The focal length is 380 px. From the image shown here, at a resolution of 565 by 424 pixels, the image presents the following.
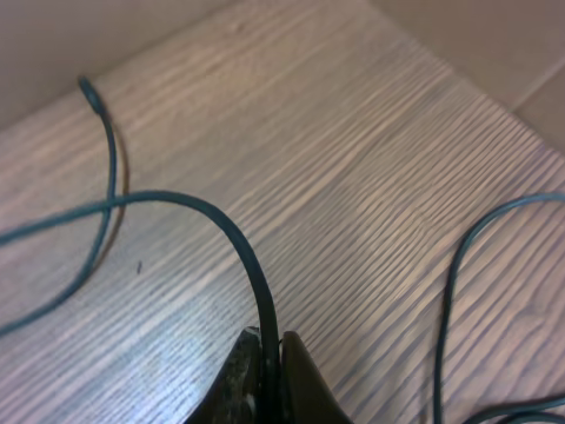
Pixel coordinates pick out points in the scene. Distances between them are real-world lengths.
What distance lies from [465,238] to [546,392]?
9.7 centimetres

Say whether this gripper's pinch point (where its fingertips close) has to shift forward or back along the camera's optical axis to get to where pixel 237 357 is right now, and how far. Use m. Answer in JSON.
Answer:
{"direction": "back", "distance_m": 0.018}

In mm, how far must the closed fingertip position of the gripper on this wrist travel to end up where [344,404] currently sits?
137

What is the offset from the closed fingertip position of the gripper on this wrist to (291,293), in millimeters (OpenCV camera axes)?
(6, 14, 133)

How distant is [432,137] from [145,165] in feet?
0.671

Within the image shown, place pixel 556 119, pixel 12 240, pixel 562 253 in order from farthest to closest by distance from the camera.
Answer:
pixel 556 119 → pixel 562 253 → pixel 12 240

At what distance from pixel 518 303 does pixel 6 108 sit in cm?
35.0

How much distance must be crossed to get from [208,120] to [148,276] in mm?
115

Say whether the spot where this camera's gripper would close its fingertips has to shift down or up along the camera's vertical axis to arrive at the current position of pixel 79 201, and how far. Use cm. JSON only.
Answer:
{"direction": "up", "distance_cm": 4.1}

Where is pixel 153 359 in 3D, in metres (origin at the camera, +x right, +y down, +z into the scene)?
(-0.071, 0.081, 0.208)

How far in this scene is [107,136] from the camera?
0.844 feet

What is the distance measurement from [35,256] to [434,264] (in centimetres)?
24.4

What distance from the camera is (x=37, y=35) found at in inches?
8.84

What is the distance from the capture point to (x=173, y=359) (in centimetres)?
20.9

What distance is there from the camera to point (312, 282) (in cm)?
23.2

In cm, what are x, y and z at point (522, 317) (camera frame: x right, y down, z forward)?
(14.7, 6.5, 23.4)

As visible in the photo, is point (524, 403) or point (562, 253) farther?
point (562, 253)

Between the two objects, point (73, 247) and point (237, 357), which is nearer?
point (237, 357)

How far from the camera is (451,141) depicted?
0.281m

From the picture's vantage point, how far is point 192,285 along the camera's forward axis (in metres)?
0.225

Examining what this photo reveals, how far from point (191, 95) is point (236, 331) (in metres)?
0.168

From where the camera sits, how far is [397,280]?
237 millimetres

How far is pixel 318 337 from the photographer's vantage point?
220 millimetres

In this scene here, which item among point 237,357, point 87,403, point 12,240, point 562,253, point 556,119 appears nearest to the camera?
point 237,357

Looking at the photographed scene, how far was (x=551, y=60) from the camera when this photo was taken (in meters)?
0.252

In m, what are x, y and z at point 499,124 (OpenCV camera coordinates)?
(0.165, -0.067, 0.291)

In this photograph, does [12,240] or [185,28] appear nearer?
[12,240]
